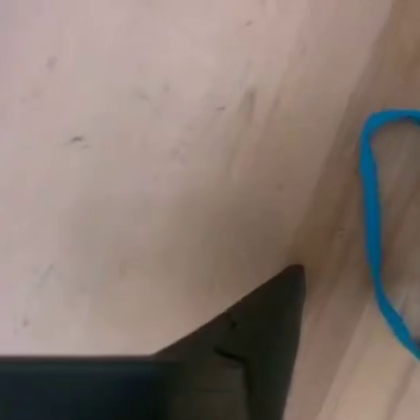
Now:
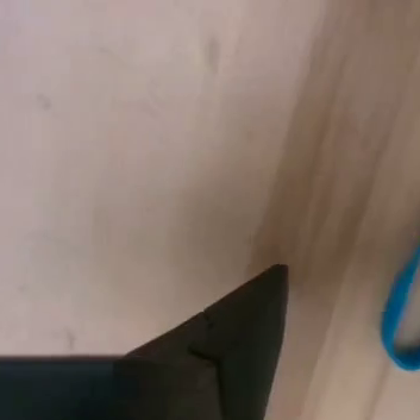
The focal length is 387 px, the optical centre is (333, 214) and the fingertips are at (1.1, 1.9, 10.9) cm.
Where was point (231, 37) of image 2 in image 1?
[273, 86]
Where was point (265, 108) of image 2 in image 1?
[298, 160]
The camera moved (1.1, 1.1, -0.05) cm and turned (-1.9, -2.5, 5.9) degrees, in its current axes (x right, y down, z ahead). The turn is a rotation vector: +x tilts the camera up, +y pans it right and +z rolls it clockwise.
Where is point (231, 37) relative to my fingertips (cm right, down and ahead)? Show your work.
In image 1: (273, 86)
Lens distortion: small
Without the rotation = (273, 86) rotated by (1.9, 2.5, -5.9) degrees = (276, 79)
Disparity in x = 276 - 231 = 45 px
Pixels from centre = 276 - 333 = -57 px
Depth = (focal length * move right - pixels from centre * move ahead) / disparity = (387 * 1.1 - (-57) * (-0.05)) / 45 = (425.7 - 2.85) / 45 = 422.85 / 45 = 9.4 cm
Right of the camera = (x - centre x) * depth / focal length = (231 - 333) * 9.4 / 387 = -2.5 cm
Down from the camera = (y - centre y) * depth / focal length = (37 - 214) * 9.4 / 387 = -4.3 cm
Offset = (right, down, depth) - fingertips = (-2.5, -4.3, 9.4) - (1.1, 1.9, 10.9) = (-3.6, -6.2, -1.5) cm
Would closing now pinch that exact spot? no
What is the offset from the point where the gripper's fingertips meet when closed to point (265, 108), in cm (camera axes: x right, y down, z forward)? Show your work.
In image 1: (298, 160)
Lens distortion: small
Without the rotation = (298, 160) rotated by (1.9, 2.5, -5.9) degrees = (309, 150)
Disparity in x = 309 - 265 = 44 px
Pixels from centre = 309 - 333 = -24 px
Depth = (focal length * move right - pixels from centre * move ahead) / disparity = (387 * 1.1 - (-24) * (-0.05)) / 44 = (425.7 - 1.2) / 44 = 424.5 / 44 = 9.6 cm
Right of the camera = (x - centre x) * depth / focal length = (265 - 333) * 9.6 / 387 = -1.7 cm
Down from the camera = (y - centre y) * depth / focal length = (108 - 214) * 9.6 / 387 = -2.6 cm
Offset = (right, down, depth) - fingertips = (-1.7, -2.6, 9.6) - (1.1, 1.9, 10.9) = (-2.8, -4.5, -1.3) cm
Would closing now pinch that exact spot? no
